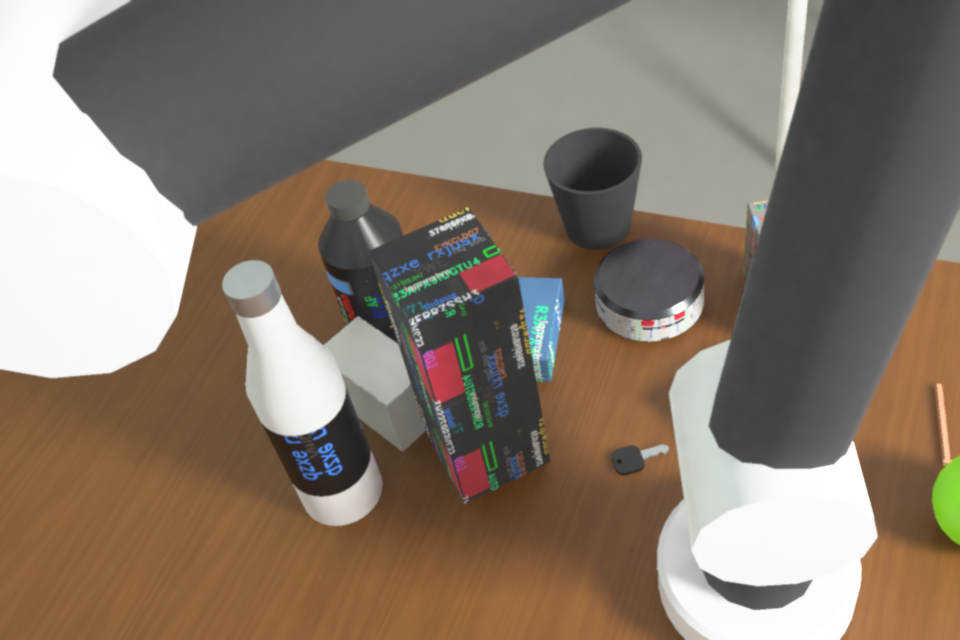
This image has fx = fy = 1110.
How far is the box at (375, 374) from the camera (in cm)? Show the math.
Real size ≈ 10.1 cm
Edge pixels: (351, 323), (408, 445)
Size in pixels = √((408 - 351)² + (445 - 323)²) = 135 px
Distance = focal length · real size / size in pixels = 1110 · 10.1 / 135 = 83.0 cm
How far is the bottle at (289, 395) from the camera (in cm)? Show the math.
Real size ≈ 5.7 cm
Edge pixels: (257, 412), (339, 371)
Size in pixels = √((339 - 257)² + (412 - 371)²) = 92 px
Distance = focal length · real size / size in pixels = 1110 · 5.7 / 92 = 68.8 cm
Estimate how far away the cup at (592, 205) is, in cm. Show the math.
Real size ≈ 10.0 cm
Edge pixels: (592, 128), (592, 249)
Size in pixels = 249 - 128 = 121 px
Distance = focal length · real size / size in pixels = 1110 · 10.0 / 121 = 91.7 cm
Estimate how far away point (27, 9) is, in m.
0.359
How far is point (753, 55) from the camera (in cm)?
214.9
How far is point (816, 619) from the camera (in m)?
0.662
